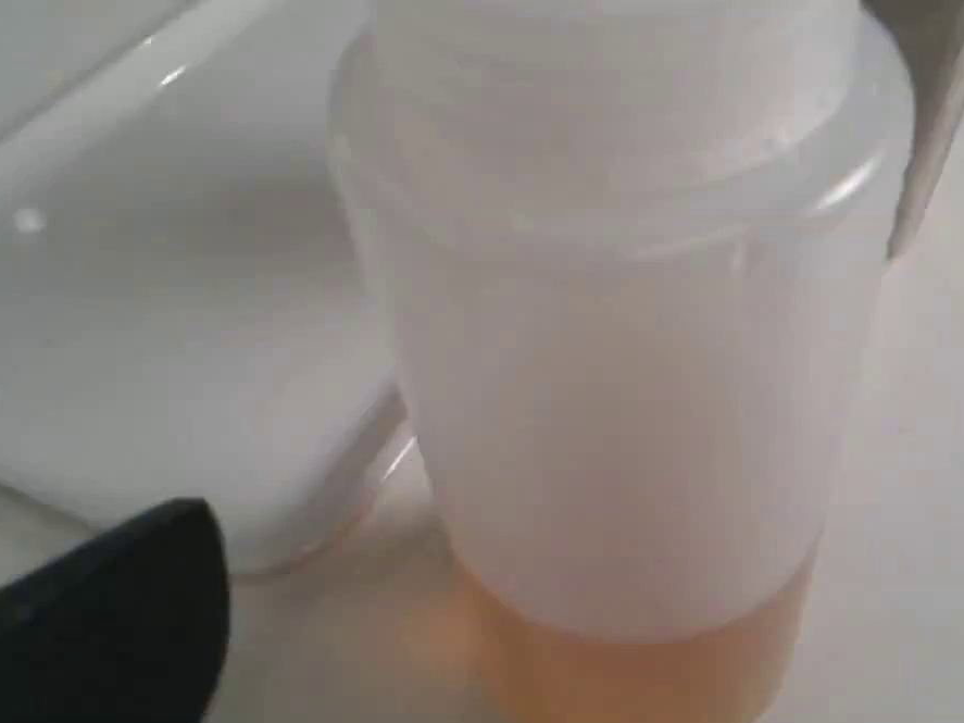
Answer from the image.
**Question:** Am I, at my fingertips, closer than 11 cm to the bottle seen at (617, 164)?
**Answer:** yes

